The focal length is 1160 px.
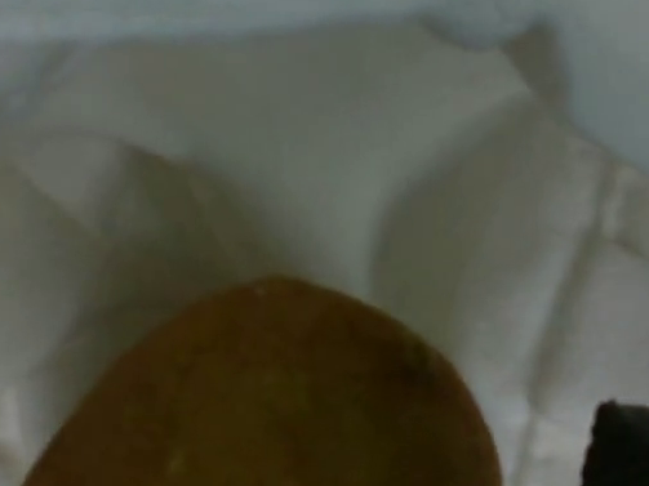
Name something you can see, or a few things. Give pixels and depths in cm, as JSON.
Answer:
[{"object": "fruit", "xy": [258, 469], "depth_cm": 14.3}]

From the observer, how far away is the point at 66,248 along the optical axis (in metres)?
0.181

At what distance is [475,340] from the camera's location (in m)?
0.190

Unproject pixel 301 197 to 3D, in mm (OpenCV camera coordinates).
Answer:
(-4, -7, 190)

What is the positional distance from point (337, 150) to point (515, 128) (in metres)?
0.029

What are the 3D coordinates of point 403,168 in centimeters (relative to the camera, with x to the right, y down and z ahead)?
(1.3, -1.2, 19.2)

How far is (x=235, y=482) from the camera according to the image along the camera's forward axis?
14.3 centimetres

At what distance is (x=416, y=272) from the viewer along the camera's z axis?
191 mm

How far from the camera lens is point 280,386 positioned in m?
0.146

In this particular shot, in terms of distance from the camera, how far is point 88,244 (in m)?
0.182

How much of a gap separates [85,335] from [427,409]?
6.2 centimetres

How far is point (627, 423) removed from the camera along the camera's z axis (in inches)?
4.45

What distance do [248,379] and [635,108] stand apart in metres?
0.086

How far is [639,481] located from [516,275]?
85 millimetres

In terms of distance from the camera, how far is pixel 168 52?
0.611 feet
